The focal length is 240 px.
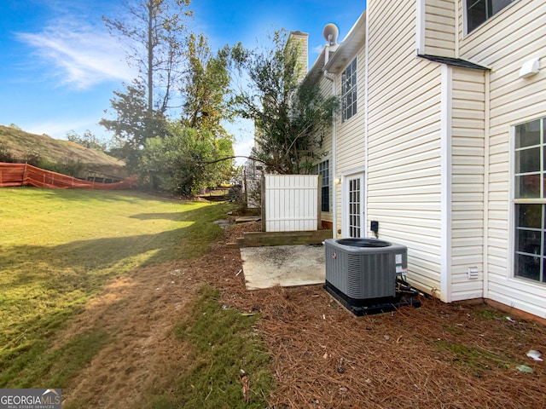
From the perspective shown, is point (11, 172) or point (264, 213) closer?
point (264, 213)

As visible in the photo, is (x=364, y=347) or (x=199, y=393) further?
(x=364, y=347)

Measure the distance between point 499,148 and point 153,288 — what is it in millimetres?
5249

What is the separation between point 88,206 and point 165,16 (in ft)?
56.9

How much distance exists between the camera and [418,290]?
11.3 feet

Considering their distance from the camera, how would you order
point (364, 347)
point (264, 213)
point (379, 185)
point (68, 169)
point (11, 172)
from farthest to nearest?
point (68, 169), point (11, 172), point (264, 213), point (379, 185), point (364, 347)

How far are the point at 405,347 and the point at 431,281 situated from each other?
1457 millimetres

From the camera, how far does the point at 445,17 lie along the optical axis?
11.1 ft

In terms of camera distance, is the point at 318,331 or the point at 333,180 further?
the point at 333,180

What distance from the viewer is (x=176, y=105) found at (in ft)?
73.7

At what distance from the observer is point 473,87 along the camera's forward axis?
300cm

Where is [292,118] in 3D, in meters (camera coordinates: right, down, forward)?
(0.67, -3.02, 8.21)

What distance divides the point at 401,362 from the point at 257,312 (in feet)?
5.24

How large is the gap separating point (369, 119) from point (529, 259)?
3258 millimetres

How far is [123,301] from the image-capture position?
344 centimetres

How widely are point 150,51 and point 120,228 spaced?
18845 millimetres

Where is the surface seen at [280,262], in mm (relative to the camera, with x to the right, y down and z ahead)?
(155, 1246, 5027)

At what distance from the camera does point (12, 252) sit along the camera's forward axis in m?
5.17

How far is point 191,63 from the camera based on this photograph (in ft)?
70.6

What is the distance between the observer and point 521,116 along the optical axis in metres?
2.61

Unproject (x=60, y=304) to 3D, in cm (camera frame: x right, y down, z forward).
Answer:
(-297, 140, 329)

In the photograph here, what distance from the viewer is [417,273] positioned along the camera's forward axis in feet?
11.4

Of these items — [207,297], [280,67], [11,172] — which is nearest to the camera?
[207,297]
